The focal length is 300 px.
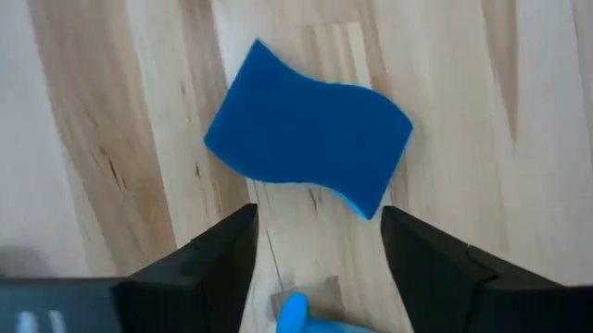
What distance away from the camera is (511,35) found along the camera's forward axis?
0.708 feet

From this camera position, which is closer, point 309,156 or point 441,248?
point 441,248

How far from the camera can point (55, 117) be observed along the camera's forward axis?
0.148 m

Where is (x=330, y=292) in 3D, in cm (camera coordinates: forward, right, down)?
(18.3, 2.0, 7.6)

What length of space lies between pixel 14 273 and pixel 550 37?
370 mm

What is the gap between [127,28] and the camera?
0.155 metres

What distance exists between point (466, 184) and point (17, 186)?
0.857ft

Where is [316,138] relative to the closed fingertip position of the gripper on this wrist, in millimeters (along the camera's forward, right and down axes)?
(57, 0, -36)

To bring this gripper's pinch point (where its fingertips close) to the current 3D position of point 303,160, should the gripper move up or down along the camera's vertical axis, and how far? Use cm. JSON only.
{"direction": "up", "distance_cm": 2.4}

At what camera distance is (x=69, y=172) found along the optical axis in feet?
0.491

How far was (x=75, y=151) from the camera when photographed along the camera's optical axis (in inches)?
5.91

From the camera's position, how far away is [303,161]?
16.4 cm

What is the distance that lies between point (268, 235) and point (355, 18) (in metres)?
0.144

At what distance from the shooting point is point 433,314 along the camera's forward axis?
0.075 meters

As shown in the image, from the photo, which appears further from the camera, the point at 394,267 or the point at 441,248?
the point at 394,267

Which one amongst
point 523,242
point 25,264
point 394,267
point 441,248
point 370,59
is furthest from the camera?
point 523,242

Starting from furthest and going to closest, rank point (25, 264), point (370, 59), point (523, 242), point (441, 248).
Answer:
point (523, 242), point (370, 59), point (25, 264), point (441, 248)

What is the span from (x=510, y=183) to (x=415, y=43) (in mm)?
122

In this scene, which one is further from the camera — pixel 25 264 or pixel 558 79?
pixel 558 79

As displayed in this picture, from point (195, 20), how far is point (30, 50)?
0.263 ft

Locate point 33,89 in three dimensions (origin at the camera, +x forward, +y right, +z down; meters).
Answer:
(0.146, -0.130, -0.039)

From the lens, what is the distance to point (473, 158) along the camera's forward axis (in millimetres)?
209

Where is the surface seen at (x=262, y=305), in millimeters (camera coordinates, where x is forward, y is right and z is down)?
(173, -21, 79)

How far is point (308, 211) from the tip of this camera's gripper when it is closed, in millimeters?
71

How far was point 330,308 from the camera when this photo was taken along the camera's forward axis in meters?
0.183

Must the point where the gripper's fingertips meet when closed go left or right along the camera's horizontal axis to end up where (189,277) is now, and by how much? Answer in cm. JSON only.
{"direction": "left", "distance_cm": 3.1}

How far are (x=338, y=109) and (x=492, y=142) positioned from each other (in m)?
0.124
